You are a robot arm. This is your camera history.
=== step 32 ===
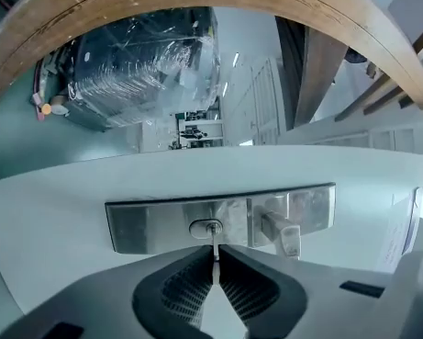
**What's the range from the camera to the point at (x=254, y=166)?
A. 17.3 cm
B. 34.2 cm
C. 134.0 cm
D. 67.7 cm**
A

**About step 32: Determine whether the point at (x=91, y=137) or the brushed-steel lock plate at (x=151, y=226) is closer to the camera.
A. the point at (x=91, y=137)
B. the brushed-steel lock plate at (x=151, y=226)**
B

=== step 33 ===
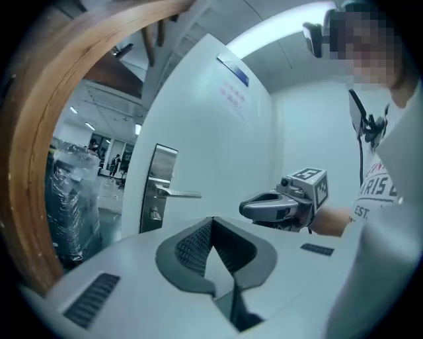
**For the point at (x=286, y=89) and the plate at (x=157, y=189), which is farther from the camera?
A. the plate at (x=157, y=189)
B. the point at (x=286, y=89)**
B

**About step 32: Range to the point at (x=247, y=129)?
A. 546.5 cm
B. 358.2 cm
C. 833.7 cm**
B

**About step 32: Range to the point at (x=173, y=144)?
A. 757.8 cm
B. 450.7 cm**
B

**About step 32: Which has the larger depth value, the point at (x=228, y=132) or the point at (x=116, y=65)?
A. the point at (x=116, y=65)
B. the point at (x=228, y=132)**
B

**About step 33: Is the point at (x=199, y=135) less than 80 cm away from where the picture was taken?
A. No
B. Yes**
B

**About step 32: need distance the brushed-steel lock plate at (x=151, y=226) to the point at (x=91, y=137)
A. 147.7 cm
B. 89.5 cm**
A

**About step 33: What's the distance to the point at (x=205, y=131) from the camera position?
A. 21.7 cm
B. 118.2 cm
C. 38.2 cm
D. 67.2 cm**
C

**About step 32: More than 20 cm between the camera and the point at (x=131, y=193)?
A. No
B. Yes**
A

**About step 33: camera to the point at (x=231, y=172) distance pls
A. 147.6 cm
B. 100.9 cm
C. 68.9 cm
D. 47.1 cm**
D

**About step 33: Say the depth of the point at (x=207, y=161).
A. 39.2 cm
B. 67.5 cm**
A

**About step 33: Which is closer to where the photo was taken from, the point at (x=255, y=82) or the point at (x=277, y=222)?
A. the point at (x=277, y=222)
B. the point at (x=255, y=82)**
A

